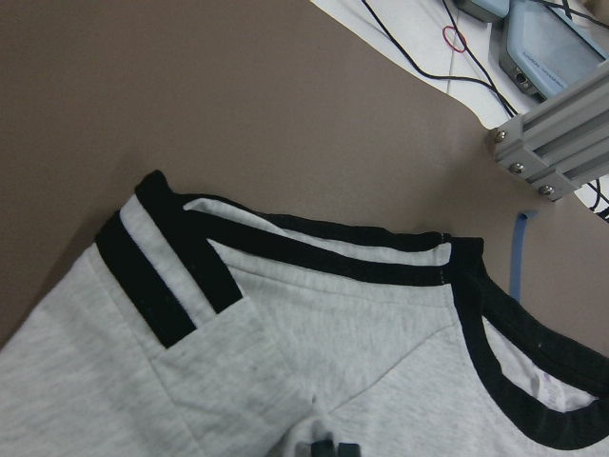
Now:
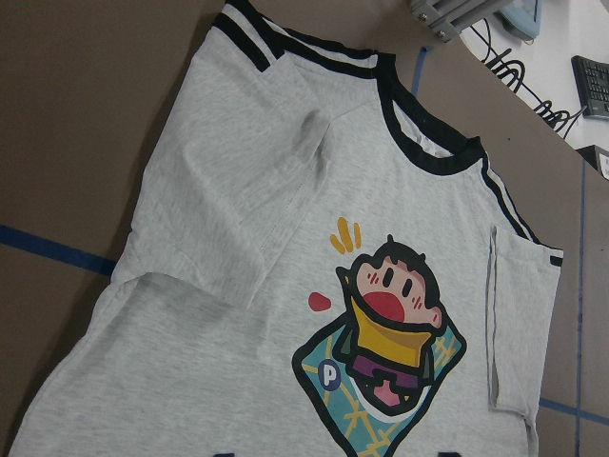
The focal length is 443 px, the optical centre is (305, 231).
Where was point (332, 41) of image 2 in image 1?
[368, 227]
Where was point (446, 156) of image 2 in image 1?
[585, 405]
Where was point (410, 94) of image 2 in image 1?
[510, 299]
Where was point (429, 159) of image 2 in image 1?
[558, 421]
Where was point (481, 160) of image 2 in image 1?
out of view
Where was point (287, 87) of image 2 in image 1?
[273, 338]
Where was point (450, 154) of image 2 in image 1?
[590, 398]
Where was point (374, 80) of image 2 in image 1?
[447, 287]
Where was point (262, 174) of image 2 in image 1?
out of view
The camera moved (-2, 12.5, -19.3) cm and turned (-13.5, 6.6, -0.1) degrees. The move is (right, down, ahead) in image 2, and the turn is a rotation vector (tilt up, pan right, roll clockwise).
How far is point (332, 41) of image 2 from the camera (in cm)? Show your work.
Same point in image 1: (368, 227)
Lens distortion: small
With the camera's turn undone = (368, 227) rotated by (13.5, -6.6, 0.1) degrees = (318, 121)
Parallax in y = 121 - 41 = 80 px
Pixels from centre = 121 - 231 = -110 px
Depth = (focal length * move down - pixels from centre * move ahead) / parallax = (443 * 12.5 - (-110) * (-19.3)) / 80 = (5537.5 - 2123) / 80 = 3414.5 / 80 = 42.7 cm
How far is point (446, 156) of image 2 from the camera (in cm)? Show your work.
Same point in image 1: (585, 405)
Lens distortion: small
With the camera's turn undone = (585, 405) rotated by (13.5, -6.6, 0.1) degrees = (504, 286)
Parallax in y = 286 - 156 = 130 px
Pixels from centre = 286 - 231 = 55 px
Depth = (focal length * move down - pixels from centre * move ahead) / parallax = (443 * 12.5 - 55 * (-19.3)) / 130 = (5537.5 - (-1061.5)) / 130 = 6599 / 130 = 50.8 cm
